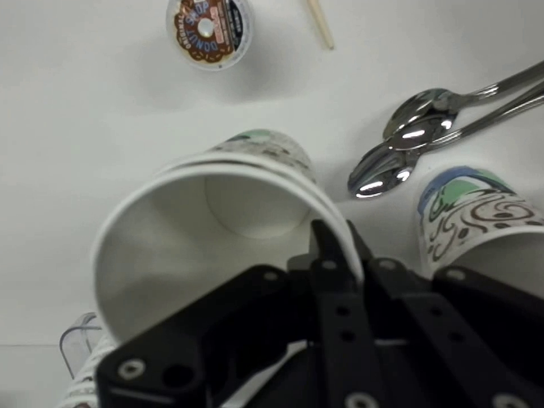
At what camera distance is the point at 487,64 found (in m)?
0.269

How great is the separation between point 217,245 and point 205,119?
125mm

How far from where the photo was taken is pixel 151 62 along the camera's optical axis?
293 millimetres

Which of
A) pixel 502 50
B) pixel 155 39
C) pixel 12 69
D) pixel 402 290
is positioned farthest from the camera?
pixel 12 69

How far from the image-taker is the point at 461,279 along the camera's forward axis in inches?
4.70

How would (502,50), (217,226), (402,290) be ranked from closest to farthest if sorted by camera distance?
(402,290)
(217,226)
(502,50)

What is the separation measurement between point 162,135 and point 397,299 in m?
0.256

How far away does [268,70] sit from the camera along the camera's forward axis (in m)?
0.286

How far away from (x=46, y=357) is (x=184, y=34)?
0.402 metres

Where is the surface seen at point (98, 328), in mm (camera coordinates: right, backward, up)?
(-122, -287, -87)

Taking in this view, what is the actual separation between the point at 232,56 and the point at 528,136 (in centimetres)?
20.7

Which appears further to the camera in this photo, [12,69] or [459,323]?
[12,69]

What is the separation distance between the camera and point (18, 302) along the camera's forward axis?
17.01 inches

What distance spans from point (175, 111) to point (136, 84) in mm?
34

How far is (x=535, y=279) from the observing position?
244 mm

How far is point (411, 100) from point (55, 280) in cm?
36.7

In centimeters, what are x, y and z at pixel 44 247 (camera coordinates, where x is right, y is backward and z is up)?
(-21.9, -39.1, -4.2)

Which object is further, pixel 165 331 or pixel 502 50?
pixel 502 50

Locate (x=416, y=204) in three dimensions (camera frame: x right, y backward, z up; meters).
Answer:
(0.110, -0.323, 0.000)

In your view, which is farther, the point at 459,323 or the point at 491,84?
the point at 491,84

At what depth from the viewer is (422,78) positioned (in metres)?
0.278

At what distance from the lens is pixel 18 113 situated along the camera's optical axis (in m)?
0.324

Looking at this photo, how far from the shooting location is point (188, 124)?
31.3cm
